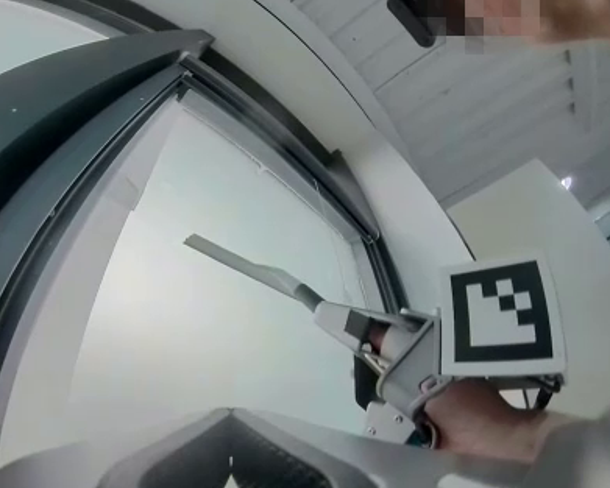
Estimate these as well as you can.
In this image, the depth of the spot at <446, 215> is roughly 32.6 inches.
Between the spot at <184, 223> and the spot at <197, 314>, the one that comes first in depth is the spot at <197, 314>.
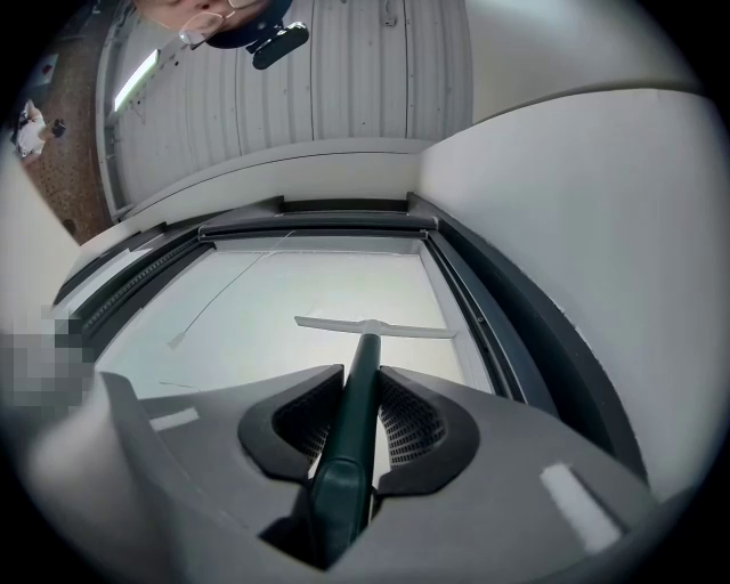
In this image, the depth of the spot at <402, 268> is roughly 16.5 inches.
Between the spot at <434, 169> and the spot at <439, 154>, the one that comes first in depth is the spot at <439, 154>.
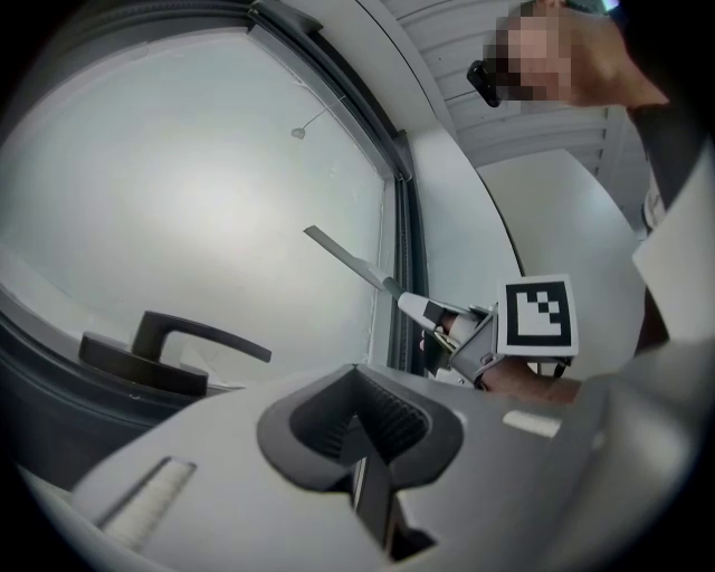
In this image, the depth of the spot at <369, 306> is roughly 15.6 inches.
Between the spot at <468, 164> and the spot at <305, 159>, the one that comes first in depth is the spot at <305, 159>.
